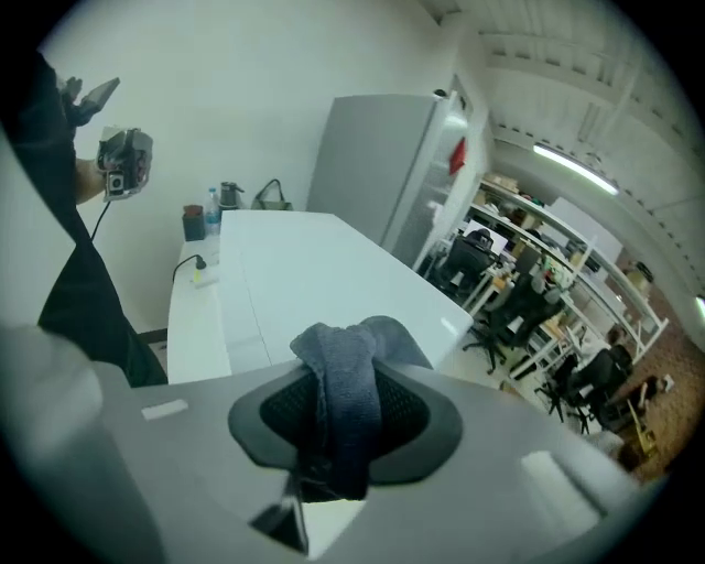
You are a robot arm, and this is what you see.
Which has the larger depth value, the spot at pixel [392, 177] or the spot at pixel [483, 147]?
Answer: The spot at pixel [483, 147].
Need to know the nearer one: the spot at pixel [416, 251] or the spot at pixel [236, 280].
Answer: The spot at pixel [236, 280].
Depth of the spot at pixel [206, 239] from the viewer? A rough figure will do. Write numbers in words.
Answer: Sixty-three centimetres.
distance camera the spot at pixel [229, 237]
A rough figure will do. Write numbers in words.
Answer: Twenty-two centimetres.
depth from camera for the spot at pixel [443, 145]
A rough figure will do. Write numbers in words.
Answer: Forty centimetres.
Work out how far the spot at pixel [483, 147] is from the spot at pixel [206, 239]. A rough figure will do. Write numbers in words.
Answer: Two hundred ninety-nine centimetres.
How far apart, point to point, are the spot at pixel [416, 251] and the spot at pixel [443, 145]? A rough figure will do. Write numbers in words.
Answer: Fifty-three centimetres.
